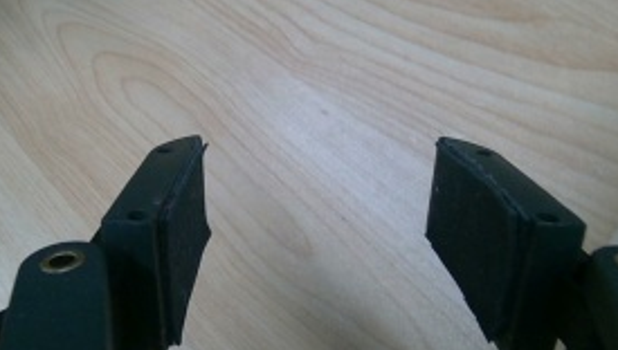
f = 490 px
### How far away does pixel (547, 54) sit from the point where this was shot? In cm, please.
18.0 centimetres.

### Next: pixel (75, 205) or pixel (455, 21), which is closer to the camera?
Pixel (75, 205) is closest.

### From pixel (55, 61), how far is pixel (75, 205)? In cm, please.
Roughly 7.3 centimetres in a straight line.

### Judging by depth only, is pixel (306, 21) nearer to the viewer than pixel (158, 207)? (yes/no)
No

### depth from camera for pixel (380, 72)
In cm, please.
Depth: 18.2 centimetres.

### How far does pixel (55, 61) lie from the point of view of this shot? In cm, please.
I'd estimate 19.7 centimetres.

